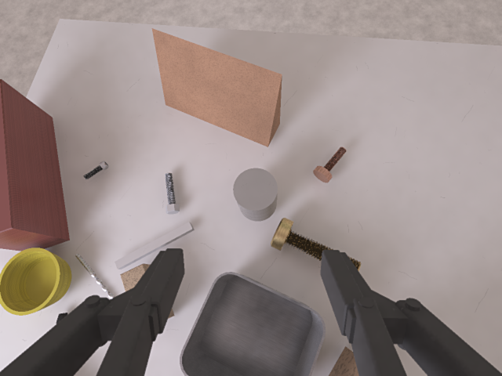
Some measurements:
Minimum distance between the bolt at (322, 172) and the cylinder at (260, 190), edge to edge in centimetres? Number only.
4.5
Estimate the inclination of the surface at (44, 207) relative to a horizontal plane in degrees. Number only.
90
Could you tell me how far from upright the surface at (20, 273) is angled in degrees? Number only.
14
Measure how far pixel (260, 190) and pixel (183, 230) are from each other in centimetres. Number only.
9.2
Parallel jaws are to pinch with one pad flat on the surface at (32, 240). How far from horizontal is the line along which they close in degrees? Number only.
0
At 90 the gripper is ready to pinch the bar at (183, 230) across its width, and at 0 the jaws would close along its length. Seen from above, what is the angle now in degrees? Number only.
29
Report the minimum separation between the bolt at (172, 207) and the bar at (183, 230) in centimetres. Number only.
1.5
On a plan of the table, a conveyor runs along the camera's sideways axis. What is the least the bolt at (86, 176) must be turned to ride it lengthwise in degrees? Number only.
36
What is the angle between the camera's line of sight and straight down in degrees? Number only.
18
